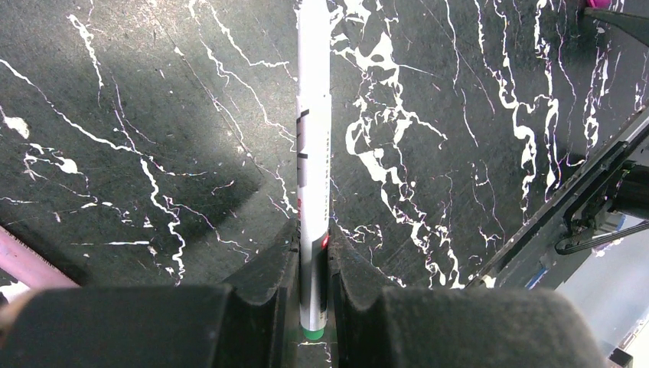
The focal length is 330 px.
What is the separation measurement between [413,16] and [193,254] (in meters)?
0.192

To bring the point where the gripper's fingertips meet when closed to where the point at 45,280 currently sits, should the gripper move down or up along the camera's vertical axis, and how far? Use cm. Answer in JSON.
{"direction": "down", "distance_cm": 2.3}

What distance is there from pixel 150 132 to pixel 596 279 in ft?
2.046

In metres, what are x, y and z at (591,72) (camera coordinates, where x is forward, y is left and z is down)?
(0.320, -0.268, -0.112)

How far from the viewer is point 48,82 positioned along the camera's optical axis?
13.0 centimetres

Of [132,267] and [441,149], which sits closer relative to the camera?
[132,267]

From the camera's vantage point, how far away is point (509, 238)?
33.5cm

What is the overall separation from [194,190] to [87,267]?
0.061 meters

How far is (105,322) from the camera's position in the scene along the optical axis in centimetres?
3.2

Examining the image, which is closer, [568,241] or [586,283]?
[568,241]

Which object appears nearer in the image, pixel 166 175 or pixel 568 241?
pixel 166 175

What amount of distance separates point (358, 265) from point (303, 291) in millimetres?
30

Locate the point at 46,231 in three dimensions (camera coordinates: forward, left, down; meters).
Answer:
(0.144, 0.120, 0.020)

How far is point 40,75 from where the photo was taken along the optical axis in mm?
128

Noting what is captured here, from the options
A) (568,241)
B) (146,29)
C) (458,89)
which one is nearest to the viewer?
(146,29)

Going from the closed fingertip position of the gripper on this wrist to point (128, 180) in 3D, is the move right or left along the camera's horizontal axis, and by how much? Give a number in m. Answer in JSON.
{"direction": "left", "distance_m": 0.086}

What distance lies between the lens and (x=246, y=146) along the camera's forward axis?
17.7 centimetres

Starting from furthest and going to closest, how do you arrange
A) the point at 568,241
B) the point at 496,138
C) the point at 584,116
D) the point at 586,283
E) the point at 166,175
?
the point at 586,283, the point at 568,241, the point at 584,116, the point at 496,138, the point at 166,175

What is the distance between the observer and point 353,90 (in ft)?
0.649

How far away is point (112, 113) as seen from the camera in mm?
143

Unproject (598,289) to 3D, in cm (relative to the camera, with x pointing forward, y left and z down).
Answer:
(51.0, -43.8, 15.9)

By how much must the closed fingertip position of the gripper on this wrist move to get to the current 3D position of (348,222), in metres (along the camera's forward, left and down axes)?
(0.077, -0.023, 0.006)

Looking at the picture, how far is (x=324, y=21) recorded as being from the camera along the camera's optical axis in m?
0.081

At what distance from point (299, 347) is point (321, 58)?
215mm

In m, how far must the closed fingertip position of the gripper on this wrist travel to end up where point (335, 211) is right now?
0.070

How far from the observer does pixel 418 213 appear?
25.7 centimetres

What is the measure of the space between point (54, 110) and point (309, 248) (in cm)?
11.9
